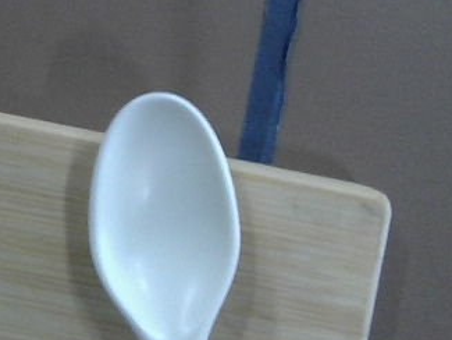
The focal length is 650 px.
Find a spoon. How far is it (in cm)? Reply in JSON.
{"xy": [164, 225], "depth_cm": 14.3}
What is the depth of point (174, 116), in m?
0.14
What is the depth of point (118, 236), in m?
0.14
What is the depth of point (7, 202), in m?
0.15
